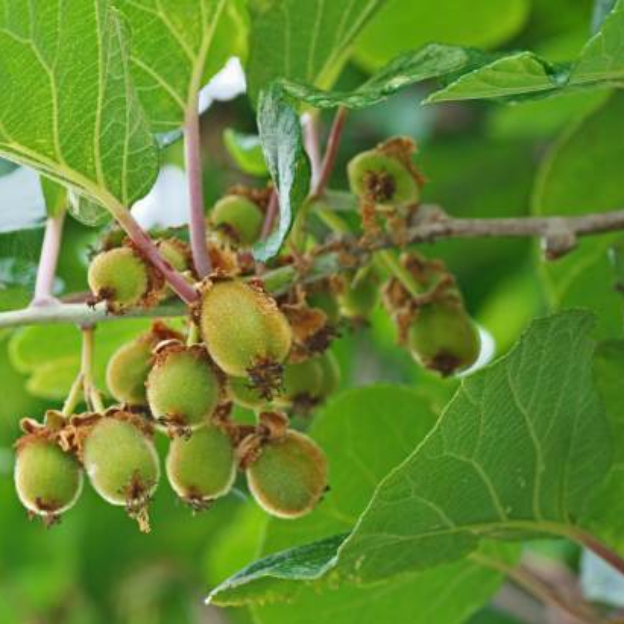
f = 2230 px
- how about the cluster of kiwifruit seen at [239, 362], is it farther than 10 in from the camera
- Yes
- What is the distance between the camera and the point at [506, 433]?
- The depth is 23.3 in.
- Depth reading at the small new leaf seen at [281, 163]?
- I'd estimate 22.6 in.
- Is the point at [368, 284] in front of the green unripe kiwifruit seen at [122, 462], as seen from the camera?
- No
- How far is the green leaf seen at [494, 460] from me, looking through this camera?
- 23.4 in, roughly.
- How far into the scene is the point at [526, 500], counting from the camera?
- Estimated at 24.3 in.
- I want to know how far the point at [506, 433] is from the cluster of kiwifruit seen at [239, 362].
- About 3.3 in apart.
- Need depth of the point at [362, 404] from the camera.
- 27.8 in from the camera.
